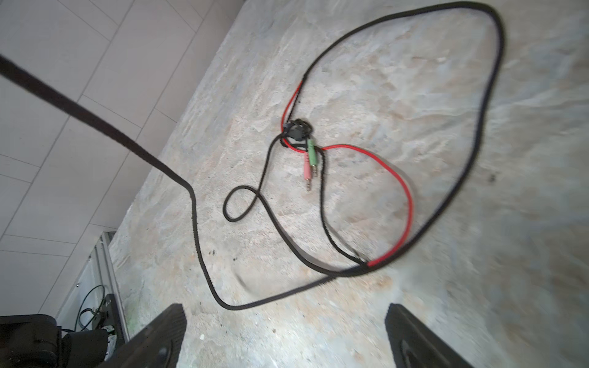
Comparing pixel (86, 321) with pixel (264, 331), the nearer to the camera is pixel (264, 331).
The scene depth at pixel (352, 62) is 277 millimetres.
Between pixel (516, 17) and pixel (197, 246), the nearer to the camera turns out to be pixel (516, 17).
The distance from the camera to pixel (326, 62) is 304 millimetres.
